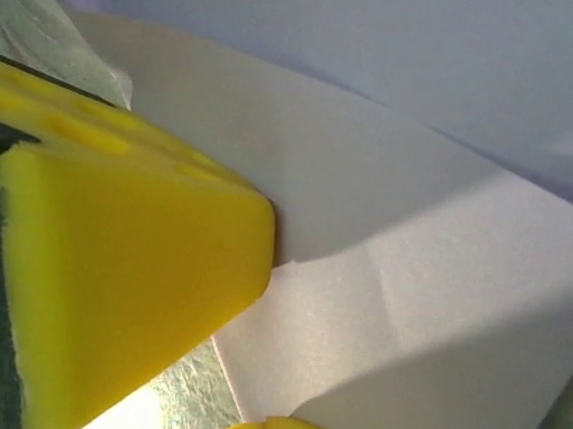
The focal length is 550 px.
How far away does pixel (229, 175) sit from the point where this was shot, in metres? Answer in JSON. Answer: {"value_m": 0.082}
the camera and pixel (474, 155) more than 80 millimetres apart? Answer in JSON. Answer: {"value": false}
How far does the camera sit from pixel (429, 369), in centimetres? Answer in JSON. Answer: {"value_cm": 7.1}
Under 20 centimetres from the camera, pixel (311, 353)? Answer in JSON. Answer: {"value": true}
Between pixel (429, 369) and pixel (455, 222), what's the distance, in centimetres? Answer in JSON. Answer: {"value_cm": 2.0}
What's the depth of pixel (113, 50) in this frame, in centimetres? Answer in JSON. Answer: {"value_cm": 10.0}
